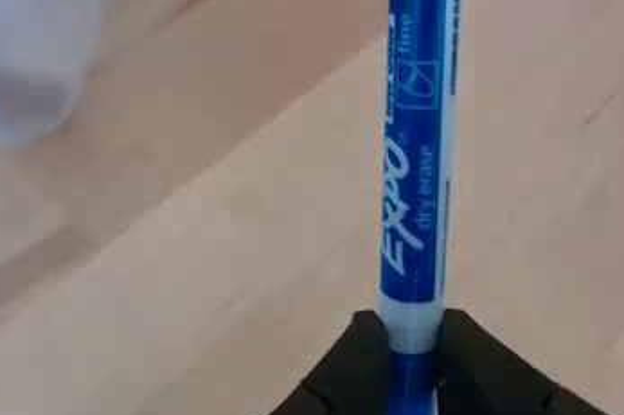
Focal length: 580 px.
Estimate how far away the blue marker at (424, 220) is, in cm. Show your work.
Actual size ≈ 1.0 cm
Edge pixels: (382, 219), (448, 222)
Size in pixels = √((448 − 382)² + (222 − 219)²) = 66 px
Depth = focal length × actual size / size in pixels = 580 × 1.0 / 66 = 8.8 cm
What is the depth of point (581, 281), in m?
0.223
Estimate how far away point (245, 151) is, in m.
0.203
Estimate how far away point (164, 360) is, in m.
0.184
